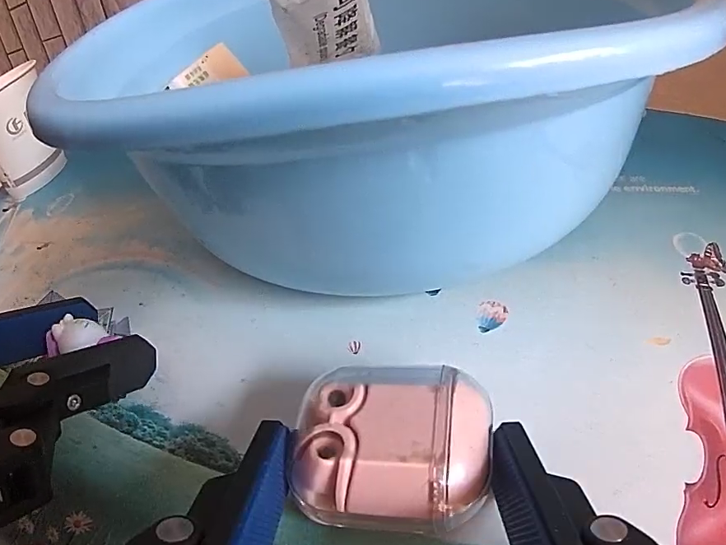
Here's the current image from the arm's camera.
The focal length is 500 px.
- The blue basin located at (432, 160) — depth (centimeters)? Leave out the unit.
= 10.6
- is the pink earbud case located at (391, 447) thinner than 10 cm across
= Yes.
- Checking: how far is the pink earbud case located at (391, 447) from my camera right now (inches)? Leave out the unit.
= 4.2
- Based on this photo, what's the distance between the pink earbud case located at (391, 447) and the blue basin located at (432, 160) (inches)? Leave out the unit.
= 2.5
